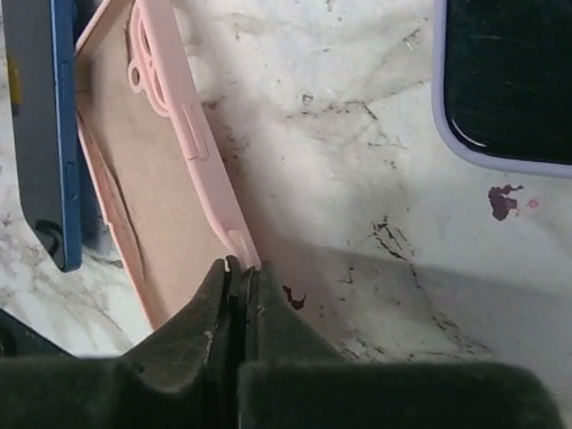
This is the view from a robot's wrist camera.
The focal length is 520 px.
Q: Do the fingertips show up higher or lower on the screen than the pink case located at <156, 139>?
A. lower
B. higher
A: A. lower
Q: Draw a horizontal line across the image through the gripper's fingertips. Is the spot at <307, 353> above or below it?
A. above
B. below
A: B. below
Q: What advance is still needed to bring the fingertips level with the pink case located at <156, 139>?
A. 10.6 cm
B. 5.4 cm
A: B. 5.4 cm
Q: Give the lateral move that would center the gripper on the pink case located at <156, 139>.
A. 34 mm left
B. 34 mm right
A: A. 34 mm left
